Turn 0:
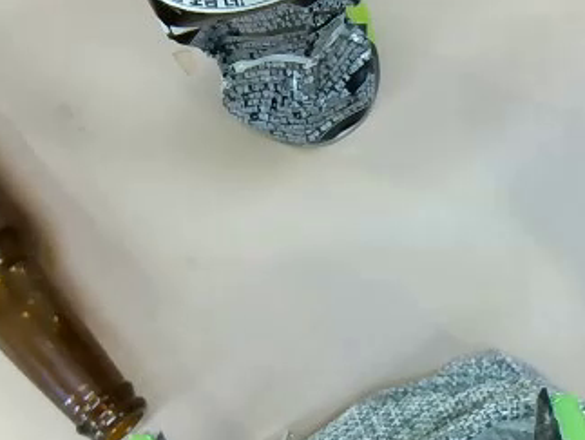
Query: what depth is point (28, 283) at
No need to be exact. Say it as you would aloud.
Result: twenty-three centimetres
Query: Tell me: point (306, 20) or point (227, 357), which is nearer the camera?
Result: point (306, 20)
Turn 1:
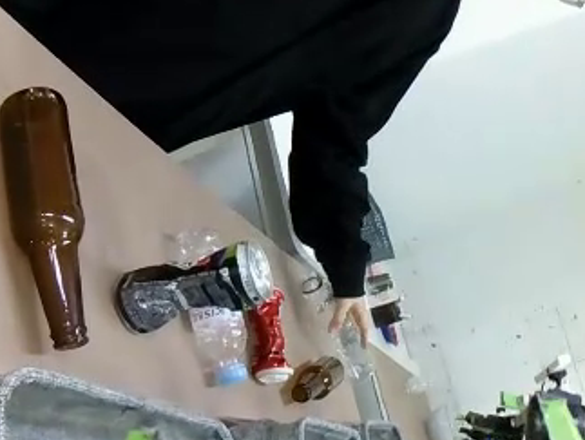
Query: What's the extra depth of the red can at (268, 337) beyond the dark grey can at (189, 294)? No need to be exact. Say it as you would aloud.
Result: twenty-eight centimetres
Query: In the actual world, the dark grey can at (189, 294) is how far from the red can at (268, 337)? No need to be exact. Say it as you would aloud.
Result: thirty centimetres
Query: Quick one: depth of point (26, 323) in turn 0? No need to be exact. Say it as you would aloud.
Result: twenty-two centimetres
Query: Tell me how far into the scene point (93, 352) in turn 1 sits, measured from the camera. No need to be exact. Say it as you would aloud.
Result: fifty centimetres
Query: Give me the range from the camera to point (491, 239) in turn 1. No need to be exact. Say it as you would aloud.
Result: three hundred eighty-nine centimetres
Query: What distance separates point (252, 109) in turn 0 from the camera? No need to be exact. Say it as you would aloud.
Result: twenty-three centimetres
